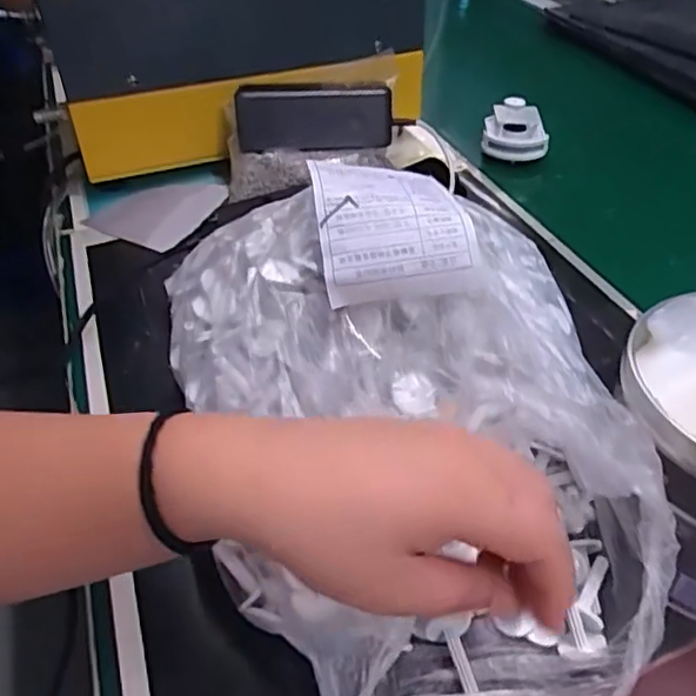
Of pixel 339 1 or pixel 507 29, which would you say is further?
pixel 507 29

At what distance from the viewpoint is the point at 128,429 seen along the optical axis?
265 mm

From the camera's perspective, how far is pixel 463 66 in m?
1.097

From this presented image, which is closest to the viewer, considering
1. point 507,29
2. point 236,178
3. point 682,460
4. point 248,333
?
point 682,460

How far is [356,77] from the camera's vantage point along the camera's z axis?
61.3 centimetres

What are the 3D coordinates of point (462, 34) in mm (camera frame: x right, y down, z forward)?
(189, -517, 1093)

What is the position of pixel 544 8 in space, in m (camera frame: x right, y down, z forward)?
(0.322, -0.556, 1.078)

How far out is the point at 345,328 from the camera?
1.063 ft

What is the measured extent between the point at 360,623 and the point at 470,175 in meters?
0.469

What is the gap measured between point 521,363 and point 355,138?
33.7 centimetres

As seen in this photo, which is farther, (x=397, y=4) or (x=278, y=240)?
(x=397, y=4)

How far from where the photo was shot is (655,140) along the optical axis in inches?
25.22

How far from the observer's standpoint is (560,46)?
1033 millimetres

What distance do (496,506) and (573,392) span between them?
81mm

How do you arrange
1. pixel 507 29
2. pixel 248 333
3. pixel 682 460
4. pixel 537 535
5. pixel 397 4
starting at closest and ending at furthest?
pixel 537 535 < pixel 682 460 < pixel 248 333 < pixel 397 4 < pixel 507 29

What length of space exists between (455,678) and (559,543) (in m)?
0.108

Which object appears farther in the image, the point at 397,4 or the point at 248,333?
the point at 397,4

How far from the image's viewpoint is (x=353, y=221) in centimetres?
32.4

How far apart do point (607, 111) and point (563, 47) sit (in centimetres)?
45.9

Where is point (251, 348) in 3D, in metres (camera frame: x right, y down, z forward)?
(-0.046, 0.000, 0.330)

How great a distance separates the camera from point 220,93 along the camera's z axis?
23.01 inches

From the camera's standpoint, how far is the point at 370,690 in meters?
0.281

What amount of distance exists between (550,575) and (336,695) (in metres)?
0.110
